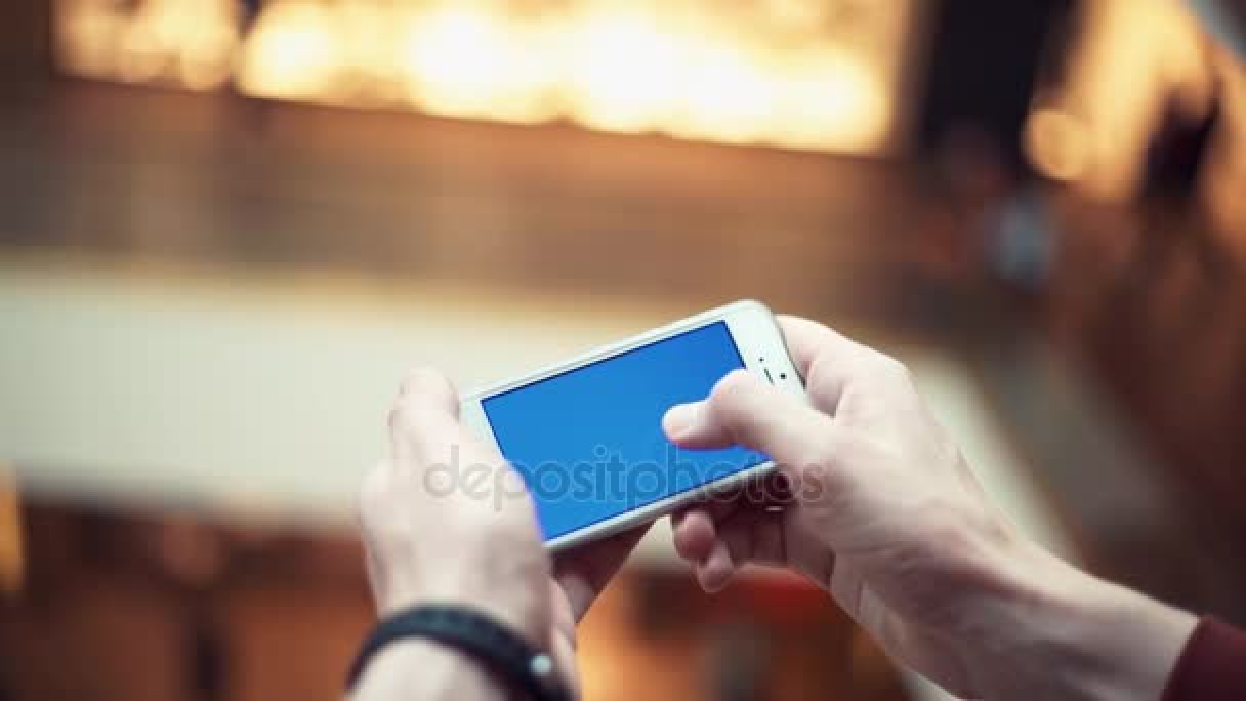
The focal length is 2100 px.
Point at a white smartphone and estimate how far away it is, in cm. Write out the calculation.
Position in the image: (621, 421)
Edges: (519, 470), (785, 347)
Span in pixels = sqrt((785 - 519)^2 + (470 - 347)^2) = 293 px
Physical span: about 10.1 cm
Depth = focal length * physical span / span in pixels = 2100 * 10.1 / 293 = 72.4 cm
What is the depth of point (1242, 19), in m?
0.867
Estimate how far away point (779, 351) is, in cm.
73.2
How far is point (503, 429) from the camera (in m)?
0.723
